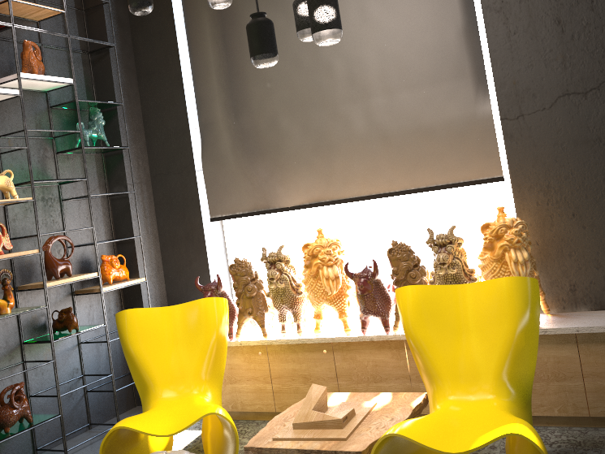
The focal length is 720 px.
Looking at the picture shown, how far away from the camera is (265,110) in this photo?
513 cm

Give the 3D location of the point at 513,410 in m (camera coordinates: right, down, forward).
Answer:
(0.89, 0.77, 3.17)

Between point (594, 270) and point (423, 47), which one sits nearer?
point (594, 270)

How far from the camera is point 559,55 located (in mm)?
4069

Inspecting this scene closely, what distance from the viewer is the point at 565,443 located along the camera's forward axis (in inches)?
145

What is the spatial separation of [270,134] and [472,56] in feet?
4.91

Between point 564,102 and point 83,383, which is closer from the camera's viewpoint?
point 564,102

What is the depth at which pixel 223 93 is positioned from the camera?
531 centimetres

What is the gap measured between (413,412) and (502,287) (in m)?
0.75

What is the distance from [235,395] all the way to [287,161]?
1.63 m

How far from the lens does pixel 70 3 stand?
5.27m

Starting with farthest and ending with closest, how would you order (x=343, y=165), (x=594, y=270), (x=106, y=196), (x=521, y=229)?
(x=106, y=196) > (x=343, y=165) > (x=594, y=270) > (x=521, y=229)

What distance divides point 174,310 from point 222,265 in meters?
1.52

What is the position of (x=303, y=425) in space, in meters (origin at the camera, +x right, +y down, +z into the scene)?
(0.00, 0.91, 3.40)

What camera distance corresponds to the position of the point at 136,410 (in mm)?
5413

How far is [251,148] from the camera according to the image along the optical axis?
521 centimetres

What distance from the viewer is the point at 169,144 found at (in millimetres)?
5550

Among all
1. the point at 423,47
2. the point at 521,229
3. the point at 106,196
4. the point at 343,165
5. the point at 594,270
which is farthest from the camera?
the point at 106,196

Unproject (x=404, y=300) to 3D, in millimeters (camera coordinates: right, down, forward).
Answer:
(477, 343, 3452)

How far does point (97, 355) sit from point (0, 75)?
2.08m

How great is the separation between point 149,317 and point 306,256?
39.0 inches

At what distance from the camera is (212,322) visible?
160 inches

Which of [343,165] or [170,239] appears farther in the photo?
[170,239]
